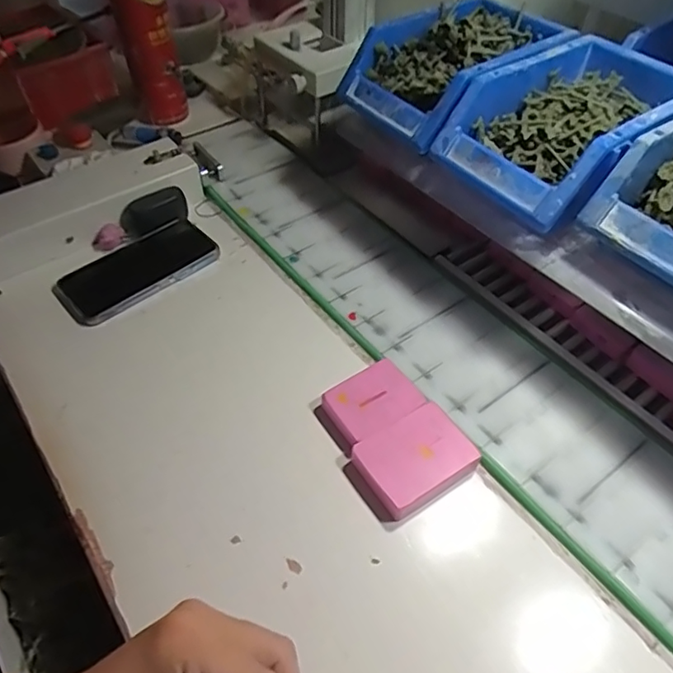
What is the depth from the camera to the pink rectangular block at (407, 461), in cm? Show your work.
Edge pixels: (370, 488), (457, 426)
Physical span across the view ≈ 7.8 cm
Span in the image = √((457 − 370)² + (488 − 426)²) = 107 px
Focal length ≈ 550 px
Depth = focal length × physical span / span in the image = 550 × 7.8 / 107 = 40.1 cm
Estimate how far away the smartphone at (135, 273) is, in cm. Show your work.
Edge pixels: (65, 308), (204, 233)
Physical span across the view ≈ 15.7 cm
Span in the image = √((204 − 65)² + (308 − 233)²) = 158 px
Depth = focal length × physical span / span in the image = 550 × 15.7 / 158 = 54.7 cm
